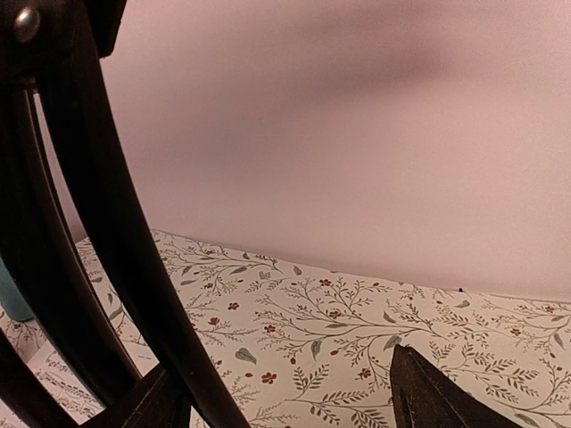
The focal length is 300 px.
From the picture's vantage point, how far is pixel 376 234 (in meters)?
0.454

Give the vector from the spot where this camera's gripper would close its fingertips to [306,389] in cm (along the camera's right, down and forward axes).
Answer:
(2.0, 13.8, 19.5)

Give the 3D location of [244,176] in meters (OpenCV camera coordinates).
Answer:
(-0.074, -0.062, 0.517)

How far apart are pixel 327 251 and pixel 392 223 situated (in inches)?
4.79

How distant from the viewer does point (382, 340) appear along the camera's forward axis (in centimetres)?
34.4

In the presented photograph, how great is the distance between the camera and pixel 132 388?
66 mm

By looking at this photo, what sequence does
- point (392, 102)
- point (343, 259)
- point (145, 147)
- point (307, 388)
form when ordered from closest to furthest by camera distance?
point (307, 388)
point (392, 102)
point (343, 259)
point (145, 147)

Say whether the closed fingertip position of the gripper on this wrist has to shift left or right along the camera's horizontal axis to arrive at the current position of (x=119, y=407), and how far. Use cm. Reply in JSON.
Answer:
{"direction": "left", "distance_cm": 4.3}

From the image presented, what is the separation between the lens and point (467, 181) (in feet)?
1.196

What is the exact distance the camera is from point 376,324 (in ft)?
1.214

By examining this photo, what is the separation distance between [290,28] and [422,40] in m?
0.185

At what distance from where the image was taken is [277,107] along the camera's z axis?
0.442 metres

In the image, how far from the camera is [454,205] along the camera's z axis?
385 millimetres

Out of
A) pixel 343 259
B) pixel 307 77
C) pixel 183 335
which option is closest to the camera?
pixel 183 335

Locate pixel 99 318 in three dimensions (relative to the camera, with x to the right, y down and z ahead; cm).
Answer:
(-5.0, 2.8, 6.6)

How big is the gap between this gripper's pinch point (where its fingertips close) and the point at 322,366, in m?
0.258

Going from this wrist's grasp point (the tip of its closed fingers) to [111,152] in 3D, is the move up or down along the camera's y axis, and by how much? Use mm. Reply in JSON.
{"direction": "up", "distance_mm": 64}

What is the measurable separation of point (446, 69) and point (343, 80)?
0.141 metres

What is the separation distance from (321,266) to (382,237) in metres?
0.122

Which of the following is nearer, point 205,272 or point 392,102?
point 392,102

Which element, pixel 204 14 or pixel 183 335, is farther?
pixel 204 14

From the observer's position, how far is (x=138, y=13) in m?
0.475

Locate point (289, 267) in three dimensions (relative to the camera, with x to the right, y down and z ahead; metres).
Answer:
(0.004, 0.094, 0.510)

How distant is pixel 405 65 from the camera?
34.3cm

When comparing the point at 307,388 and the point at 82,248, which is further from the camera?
the point at 82,248

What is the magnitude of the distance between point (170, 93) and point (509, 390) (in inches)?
27.13

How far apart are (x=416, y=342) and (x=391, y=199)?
8.01 inches
